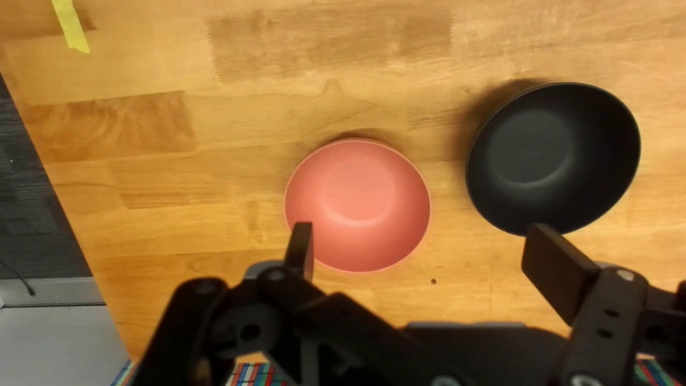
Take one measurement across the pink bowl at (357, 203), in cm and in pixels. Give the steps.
Physical size: about 17.4 cm
Edges: (315, 151), (402, 259)
Size in pixels = sqrt((402 - 315)^2 + (259 - 151)^2) = 139 px
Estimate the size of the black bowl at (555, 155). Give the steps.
Physical size: about 16.9 cm
Edges: (513, 100), (594, 221)
Size in pixels = sqrt((594 - 513)^2 + (221 - 100)^2) = 146 px
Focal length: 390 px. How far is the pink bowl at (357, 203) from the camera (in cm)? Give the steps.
Depth = focal length * physical size / size in pixels = 390 * 17.4 / 139 = 48.8 cm
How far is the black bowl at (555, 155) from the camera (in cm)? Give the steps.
Depth = focal length * physical size / size in pixels = 390 * 16.9 / 146 = 45.1 cm
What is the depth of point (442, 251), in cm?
54.7
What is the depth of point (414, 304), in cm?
58.8
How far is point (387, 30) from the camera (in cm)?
43.9
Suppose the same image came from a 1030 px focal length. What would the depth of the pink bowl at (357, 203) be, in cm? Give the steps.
Depth = focal length * physical size / size in pixels = 1030 * 17.4 / 139 = 128.9 cm
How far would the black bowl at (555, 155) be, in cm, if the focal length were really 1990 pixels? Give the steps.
Depth = focal length * physical size / size in pixels = 1990 * 16.9 / 146 = 230.3 cm
